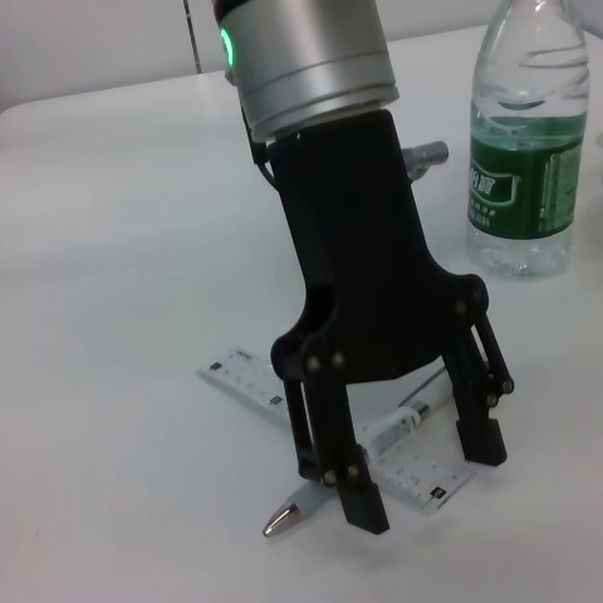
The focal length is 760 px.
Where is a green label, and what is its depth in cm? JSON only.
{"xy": [523, 191], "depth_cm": 40.7}
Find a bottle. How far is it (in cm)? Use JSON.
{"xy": [530, 76], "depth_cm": 37.9}
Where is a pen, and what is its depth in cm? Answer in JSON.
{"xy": [310, 496], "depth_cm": 31.9}
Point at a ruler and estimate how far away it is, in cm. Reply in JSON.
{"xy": [422, 483], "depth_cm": 32.9}
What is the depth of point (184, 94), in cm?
76.3
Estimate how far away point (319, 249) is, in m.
0.254
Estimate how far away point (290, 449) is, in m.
0.352
